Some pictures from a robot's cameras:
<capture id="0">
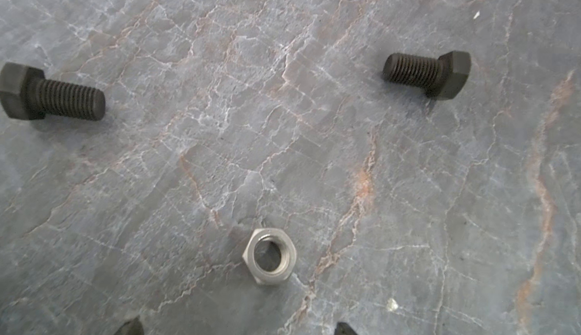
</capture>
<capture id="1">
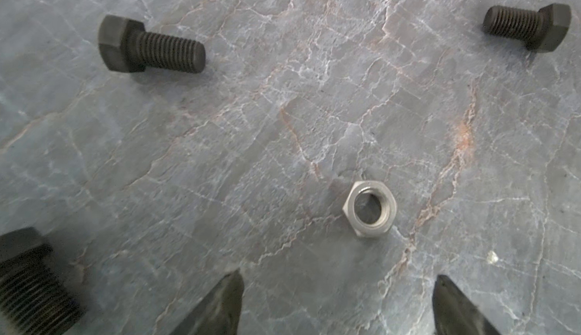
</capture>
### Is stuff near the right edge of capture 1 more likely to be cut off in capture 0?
No.

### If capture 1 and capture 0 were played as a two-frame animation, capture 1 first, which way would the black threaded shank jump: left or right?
Left.

